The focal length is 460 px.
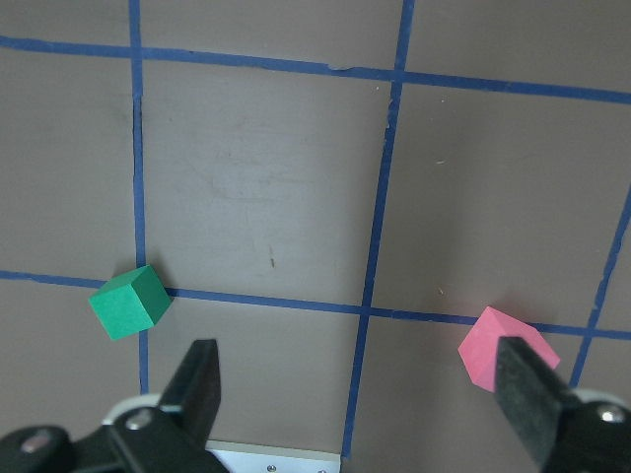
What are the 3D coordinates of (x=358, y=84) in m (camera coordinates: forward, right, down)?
(0.419, 0.032, -0.137)

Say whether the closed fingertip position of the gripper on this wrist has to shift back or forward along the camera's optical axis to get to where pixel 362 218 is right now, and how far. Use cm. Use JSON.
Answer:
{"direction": "forward", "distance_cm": 29.9}

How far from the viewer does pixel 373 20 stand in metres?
0.402

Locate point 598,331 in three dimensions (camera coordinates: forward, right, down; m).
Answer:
(0.487, 0.292, 0.102)

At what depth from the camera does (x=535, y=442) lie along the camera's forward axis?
0.116 meters

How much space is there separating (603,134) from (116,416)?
1.524 feet

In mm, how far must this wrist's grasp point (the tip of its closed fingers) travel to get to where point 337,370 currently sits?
372

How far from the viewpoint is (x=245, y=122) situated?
43.3 centimetres

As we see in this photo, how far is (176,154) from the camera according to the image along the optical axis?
445mm

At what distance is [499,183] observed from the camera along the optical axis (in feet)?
1.453

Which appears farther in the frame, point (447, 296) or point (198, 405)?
point (447, 296)

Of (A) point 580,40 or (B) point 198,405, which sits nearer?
(B) point 198,405

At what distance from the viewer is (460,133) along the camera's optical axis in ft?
1.410

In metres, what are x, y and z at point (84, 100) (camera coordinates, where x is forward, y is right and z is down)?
(0.432, -0.224, -0.127)

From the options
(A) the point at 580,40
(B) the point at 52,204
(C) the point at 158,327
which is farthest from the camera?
(C) the point at 158,327

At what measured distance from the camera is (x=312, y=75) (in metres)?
0.418

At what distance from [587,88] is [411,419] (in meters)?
0.389

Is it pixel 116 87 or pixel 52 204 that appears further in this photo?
pixel 52 204

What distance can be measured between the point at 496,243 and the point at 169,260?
335mm

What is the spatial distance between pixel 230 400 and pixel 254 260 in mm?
178

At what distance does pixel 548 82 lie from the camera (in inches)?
16.25

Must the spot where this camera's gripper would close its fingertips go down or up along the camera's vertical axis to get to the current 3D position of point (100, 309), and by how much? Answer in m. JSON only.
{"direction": "down", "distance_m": 0.033}

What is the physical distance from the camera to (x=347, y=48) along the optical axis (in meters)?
0.410

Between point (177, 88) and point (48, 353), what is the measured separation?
33.6 centimetres

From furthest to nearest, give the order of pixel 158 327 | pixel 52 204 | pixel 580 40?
pixel 158 327
pixel 52 204
pixel 580 40

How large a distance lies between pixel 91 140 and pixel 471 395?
48.1 centimetres

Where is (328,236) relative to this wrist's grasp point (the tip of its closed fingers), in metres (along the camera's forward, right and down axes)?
(0.307, -0.006, -0.037)
